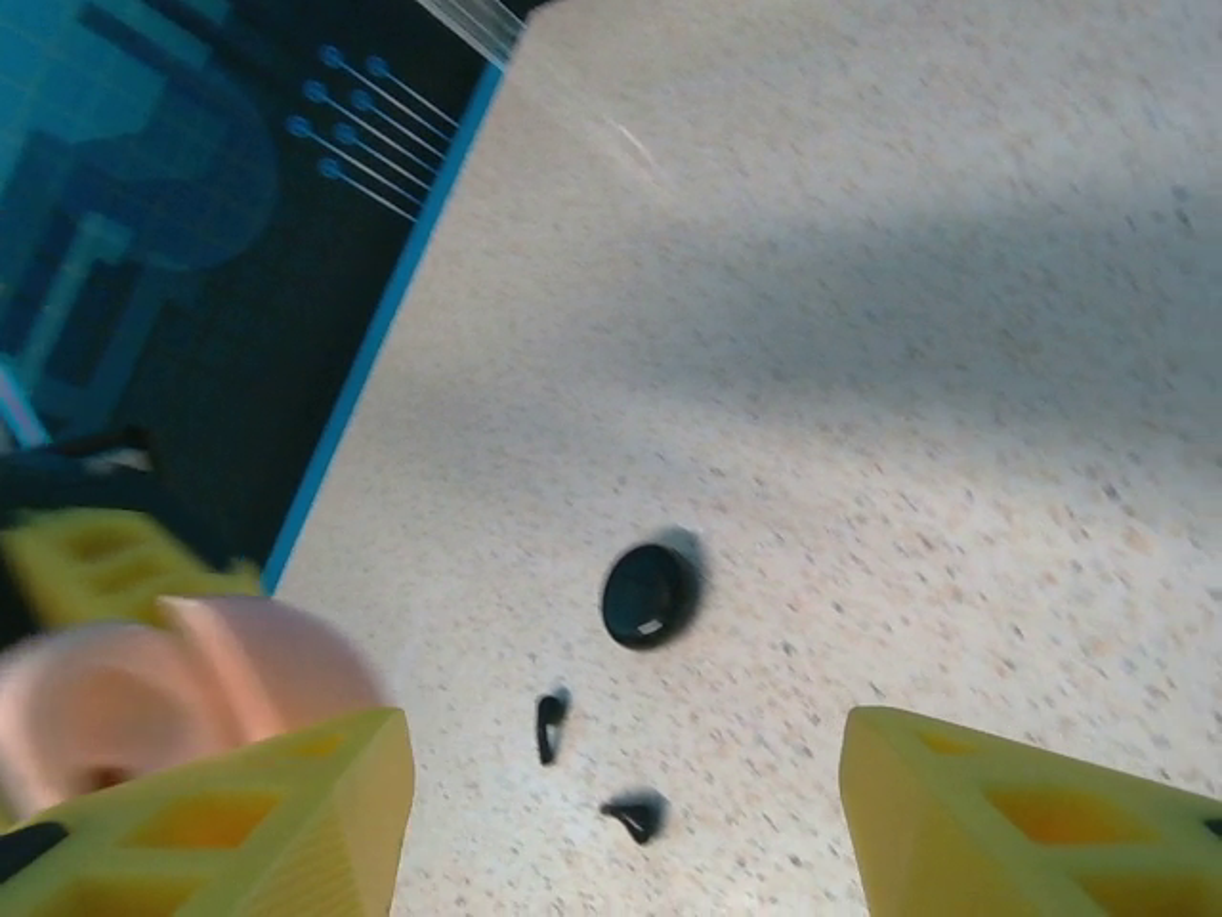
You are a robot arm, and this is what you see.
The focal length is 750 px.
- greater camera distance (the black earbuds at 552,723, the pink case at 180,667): the black earbuds
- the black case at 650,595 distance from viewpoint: 32.8 cm
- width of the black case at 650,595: 4.4 cm
